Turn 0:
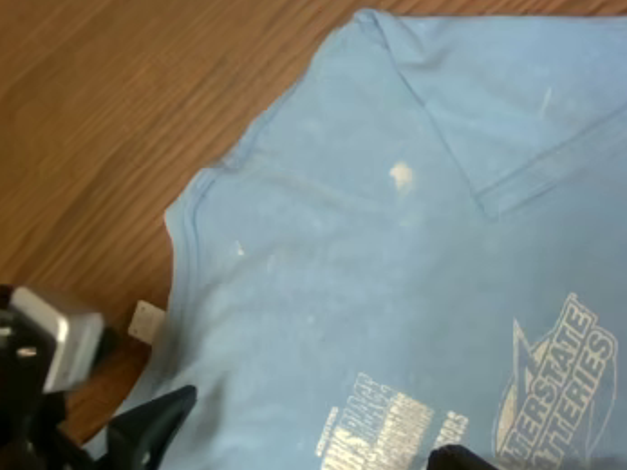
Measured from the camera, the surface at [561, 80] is 0.36 m away.
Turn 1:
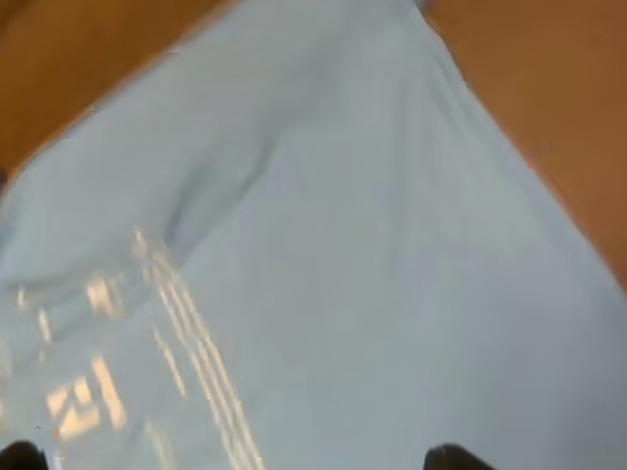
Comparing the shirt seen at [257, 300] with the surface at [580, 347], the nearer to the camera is the surface at [580, 347].
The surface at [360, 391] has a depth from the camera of 0.39 m.
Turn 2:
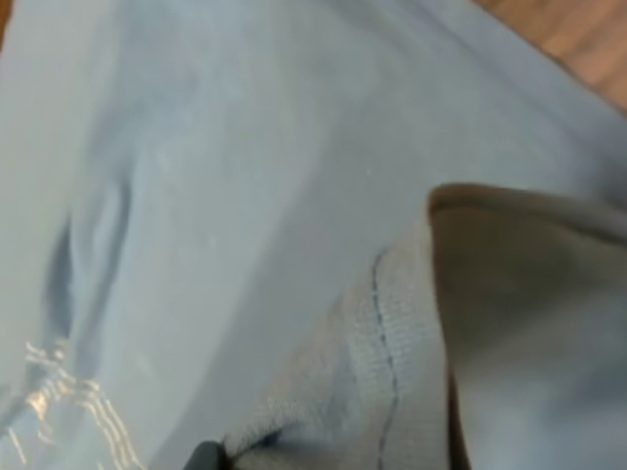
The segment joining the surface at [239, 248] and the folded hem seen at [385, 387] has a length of 0.12 m.
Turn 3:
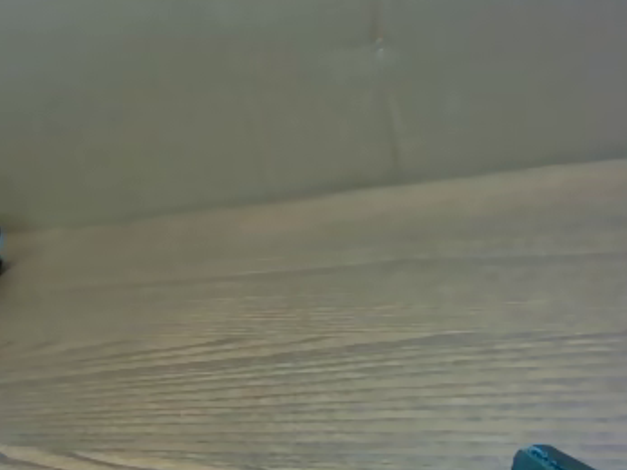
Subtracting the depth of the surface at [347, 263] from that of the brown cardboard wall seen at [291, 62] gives 0.08 m.
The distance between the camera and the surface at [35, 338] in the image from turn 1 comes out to 0.47 m.
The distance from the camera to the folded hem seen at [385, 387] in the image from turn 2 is 0.10 m.
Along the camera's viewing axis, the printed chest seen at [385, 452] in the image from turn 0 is 0.37 m out.
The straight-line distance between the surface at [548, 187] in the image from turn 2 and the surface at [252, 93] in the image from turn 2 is 0.10 m.
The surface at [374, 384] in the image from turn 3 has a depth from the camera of 0.37 m.
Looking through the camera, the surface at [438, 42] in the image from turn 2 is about 0.16 m away.
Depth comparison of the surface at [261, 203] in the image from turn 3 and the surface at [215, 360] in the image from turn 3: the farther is the surface at [261, 203] in the image from turn 3.
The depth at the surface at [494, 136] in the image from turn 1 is 0.40 m.
